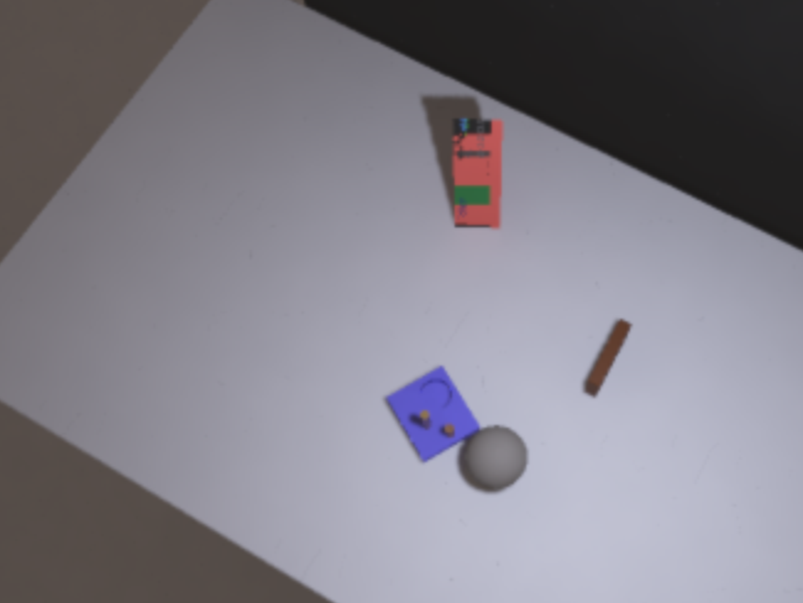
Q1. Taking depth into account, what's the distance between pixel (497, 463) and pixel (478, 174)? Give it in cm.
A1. 33.1 centimetres

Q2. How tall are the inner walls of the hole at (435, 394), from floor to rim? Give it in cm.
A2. 1.0 centimetres

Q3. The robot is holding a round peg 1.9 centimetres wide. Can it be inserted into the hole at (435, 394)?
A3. yes

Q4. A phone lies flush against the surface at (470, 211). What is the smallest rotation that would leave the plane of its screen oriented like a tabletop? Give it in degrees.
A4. 66°

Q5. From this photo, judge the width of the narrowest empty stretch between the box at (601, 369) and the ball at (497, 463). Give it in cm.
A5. 9.4 centimetres

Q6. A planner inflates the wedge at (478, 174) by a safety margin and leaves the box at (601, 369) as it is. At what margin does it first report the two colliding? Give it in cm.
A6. 18.5 centimetres

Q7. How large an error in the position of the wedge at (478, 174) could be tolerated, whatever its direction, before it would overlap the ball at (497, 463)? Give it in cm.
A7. 25.3 centimetres

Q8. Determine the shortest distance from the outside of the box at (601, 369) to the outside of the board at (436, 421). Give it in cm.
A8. 12.3 centimetres

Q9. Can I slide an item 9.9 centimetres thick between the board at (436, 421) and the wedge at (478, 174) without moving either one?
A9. yes

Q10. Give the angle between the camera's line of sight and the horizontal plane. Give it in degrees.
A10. 67°

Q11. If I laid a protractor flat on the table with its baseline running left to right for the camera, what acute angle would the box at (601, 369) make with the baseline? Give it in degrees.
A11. 60°

